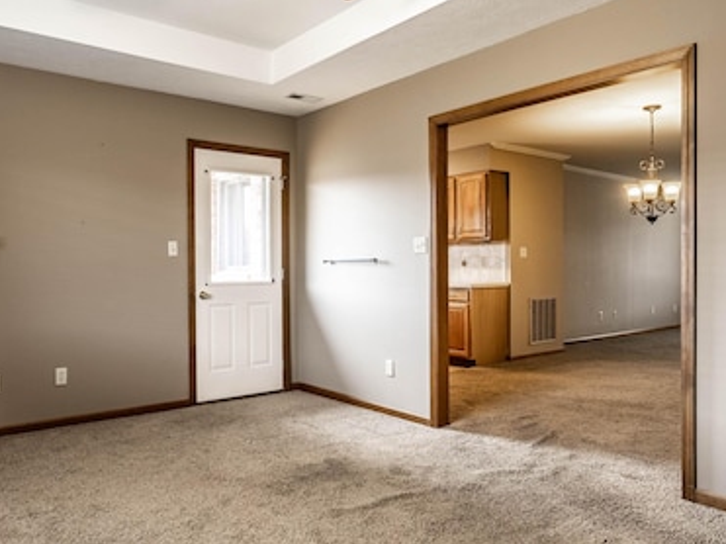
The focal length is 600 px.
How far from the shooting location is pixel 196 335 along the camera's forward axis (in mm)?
4753

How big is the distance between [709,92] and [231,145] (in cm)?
342

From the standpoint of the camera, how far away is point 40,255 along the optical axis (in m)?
4.03

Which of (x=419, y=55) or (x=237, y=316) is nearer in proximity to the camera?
(x=419, y=55)

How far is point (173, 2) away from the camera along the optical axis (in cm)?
356

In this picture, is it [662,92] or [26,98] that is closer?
[26,98]

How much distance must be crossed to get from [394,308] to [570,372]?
2.74m

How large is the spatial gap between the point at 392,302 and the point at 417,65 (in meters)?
1.66

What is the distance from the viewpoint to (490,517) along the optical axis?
264cm

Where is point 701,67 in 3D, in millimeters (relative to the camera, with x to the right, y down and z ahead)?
(1536, -931, 2827)

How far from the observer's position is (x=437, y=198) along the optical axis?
4.16m

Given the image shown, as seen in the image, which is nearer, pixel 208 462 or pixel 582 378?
pixel 208 462

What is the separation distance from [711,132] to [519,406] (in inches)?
103

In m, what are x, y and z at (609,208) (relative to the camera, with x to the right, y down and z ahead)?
(3.79, -0.98, 9.49)

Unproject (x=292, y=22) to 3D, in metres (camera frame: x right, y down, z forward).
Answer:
(-0.46, -1.62, 3.90)

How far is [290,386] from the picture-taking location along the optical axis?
5.32 metres

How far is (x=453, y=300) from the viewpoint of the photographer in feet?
23.1

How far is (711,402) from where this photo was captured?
2.80 metres

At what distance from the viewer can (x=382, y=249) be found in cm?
454

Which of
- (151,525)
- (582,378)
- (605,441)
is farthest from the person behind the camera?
(582,378)

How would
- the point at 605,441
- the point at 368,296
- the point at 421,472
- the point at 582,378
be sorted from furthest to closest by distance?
the point at 582,378
the point at 368,296
the point at 605,441
the point at 421,472

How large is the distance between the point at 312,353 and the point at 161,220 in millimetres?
1691

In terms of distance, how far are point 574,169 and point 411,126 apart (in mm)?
5290
